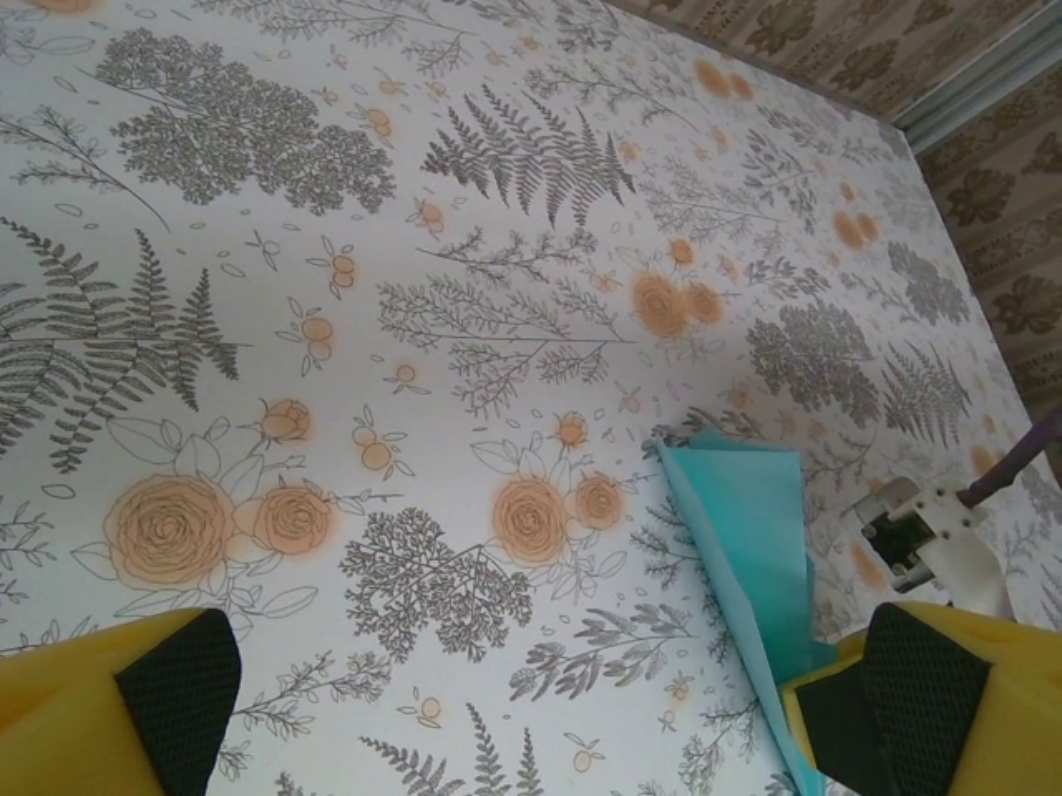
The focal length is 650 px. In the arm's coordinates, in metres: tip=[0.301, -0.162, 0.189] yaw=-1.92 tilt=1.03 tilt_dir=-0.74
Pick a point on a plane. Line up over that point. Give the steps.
Plane: pixel (737, 531)
Where the gripper would land: (290, 686)
Gap right in the image ≈ 0.202 m
Gap up in the image ≈ 0.073 m
Image right, in the arm's axes = (cos(yaw), sin(yaw)) = (cos(-1.92), sin(-1.92)) = (-0.342, -0.940)
Image up, in the arm's axes = (-sin(yaw), cos(yaw)) = (0.940, -0.342)
Move = gap right × image right + gap up × image up = 0.202 × (-0.342, -0.940) + 0.073 × (0.940, -0.342) = (0.000, -0.215) m
Goal = tip + move = (0.301, -0.162) + (0.000, -0.215) = (0.301, -0.377) m
Distance to move = √(0.000² + (-0.215)²) = 0.215 m
Lined up before moving (within 0.02 m)? 0.215 ≥ 0.02, so no
